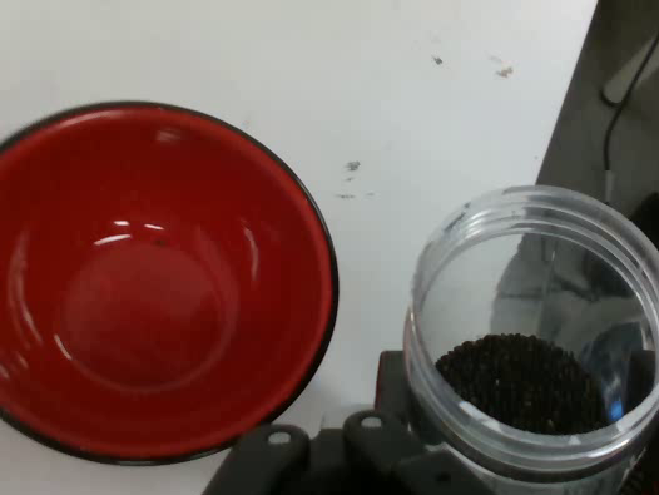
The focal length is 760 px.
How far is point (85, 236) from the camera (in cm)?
34.7
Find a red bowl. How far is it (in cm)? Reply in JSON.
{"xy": [168, 266], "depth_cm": 36.4}
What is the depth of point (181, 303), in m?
0.36
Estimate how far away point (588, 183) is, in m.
1.19
